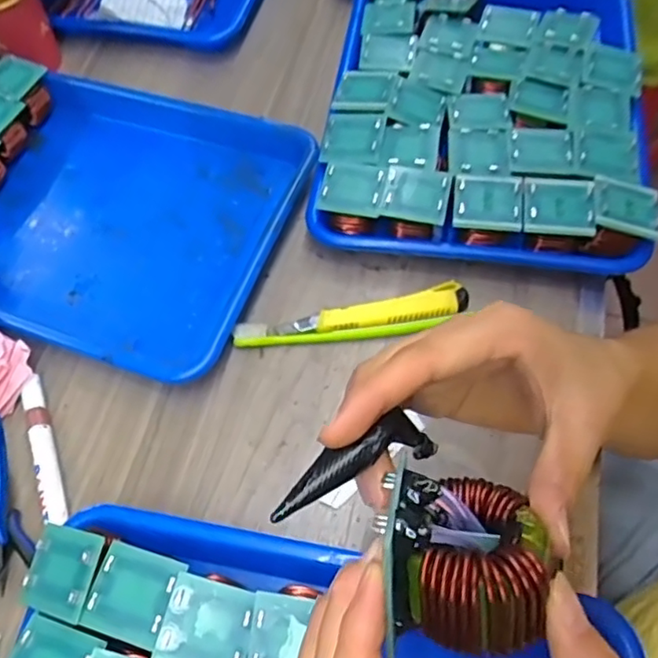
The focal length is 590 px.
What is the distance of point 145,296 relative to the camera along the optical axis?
1.501 feet

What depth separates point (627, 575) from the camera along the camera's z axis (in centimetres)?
44.6

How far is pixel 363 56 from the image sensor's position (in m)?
0.519

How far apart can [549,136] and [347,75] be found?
0.169 m

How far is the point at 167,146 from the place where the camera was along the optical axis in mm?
542

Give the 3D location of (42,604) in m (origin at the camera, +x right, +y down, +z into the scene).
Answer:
(-0.157, 0.150, 0.311)

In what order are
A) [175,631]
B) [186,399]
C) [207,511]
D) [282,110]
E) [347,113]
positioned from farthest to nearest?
[282,110]
[347,113]
[186,399]
[207,511]
[175,631]

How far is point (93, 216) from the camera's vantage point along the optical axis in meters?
0.509

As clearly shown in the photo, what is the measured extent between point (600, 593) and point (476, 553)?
346 millimetres

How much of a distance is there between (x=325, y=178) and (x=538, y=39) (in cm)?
23.4

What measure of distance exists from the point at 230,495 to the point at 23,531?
13.6cm

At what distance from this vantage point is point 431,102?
489 mm

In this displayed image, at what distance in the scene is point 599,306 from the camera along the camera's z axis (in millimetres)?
453

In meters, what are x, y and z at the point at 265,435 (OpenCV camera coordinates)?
(-0.044, 0.072, 0.400)

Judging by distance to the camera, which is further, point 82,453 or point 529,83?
point 529,83

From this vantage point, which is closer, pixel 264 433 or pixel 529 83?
pixel 264 433

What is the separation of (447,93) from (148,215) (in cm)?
27.0

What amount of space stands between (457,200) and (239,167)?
19.7 centimetres

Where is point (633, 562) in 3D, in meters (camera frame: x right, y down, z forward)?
(0.223, 0.172, 0.448)

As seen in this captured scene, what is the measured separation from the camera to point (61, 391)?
0.420m

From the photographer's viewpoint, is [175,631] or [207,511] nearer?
[175,631]

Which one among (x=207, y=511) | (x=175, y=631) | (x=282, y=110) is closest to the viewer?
(x=175, y=631)

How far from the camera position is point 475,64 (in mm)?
507
